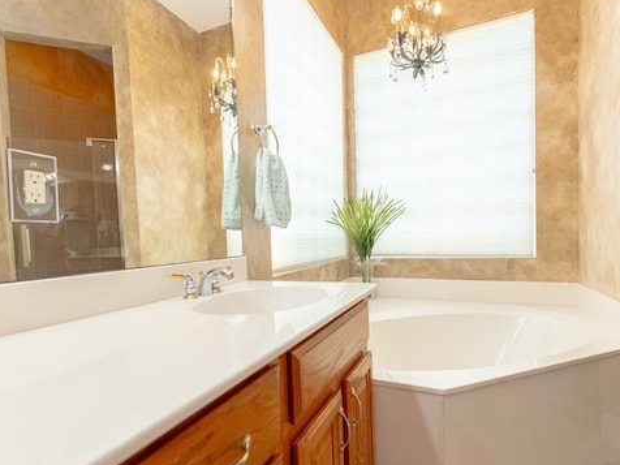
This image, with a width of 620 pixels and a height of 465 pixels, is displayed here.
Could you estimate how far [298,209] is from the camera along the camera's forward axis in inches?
86.0

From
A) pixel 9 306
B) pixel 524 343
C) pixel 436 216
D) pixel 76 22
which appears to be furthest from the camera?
pixel 436 216

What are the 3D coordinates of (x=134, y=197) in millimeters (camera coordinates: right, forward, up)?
(-515, 1097, 102)

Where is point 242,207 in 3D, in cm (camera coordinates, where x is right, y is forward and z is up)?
(-29, 162, 11)

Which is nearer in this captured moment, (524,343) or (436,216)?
(524,343)

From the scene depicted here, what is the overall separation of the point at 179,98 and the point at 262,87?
60cm

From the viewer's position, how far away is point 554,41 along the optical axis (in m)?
2.35

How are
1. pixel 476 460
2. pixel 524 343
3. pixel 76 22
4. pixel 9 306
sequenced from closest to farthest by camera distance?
pixel 9 306 < pixel 76 22 < pixel 476 460 < pixel 524 343

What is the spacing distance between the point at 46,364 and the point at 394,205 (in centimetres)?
246

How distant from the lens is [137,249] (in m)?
1.10

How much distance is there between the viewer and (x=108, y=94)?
102 cm

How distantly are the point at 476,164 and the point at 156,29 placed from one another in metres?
2.12

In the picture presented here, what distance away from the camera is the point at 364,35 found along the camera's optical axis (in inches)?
113

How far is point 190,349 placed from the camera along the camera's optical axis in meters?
0.61

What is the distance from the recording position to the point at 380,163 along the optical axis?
285 centimetres

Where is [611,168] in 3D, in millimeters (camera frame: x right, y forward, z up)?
(1471, 1844, 309)

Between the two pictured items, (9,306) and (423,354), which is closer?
(9,306)

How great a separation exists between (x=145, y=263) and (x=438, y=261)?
82.3 inches

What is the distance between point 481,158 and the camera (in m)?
2.56

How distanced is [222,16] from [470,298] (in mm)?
2200

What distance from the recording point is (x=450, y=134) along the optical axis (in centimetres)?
264

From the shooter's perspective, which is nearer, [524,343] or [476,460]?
[476,460]

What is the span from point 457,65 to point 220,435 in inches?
109
